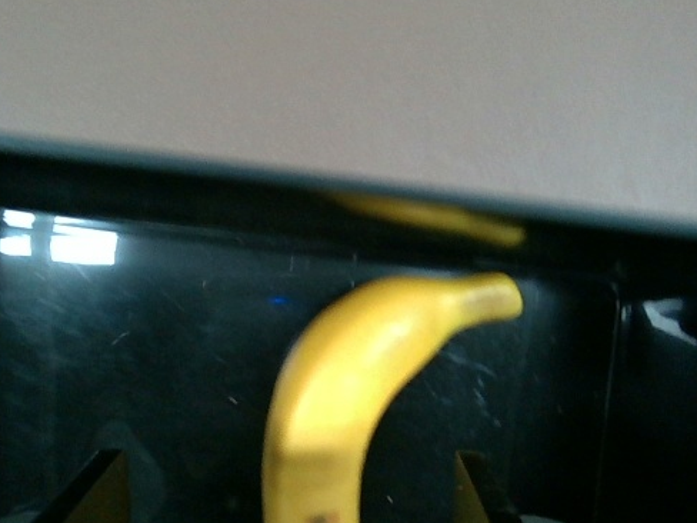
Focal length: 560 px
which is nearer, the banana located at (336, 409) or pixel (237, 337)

the banana located at (336, 409)

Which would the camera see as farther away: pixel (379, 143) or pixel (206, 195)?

pixel (379, 143)

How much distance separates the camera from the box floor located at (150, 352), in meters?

about 0.22 metres

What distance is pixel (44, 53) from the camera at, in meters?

about 0.22 metres

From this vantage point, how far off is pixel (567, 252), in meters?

about 0.20 metres

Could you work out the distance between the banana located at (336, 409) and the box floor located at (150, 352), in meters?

about 0.08 metres

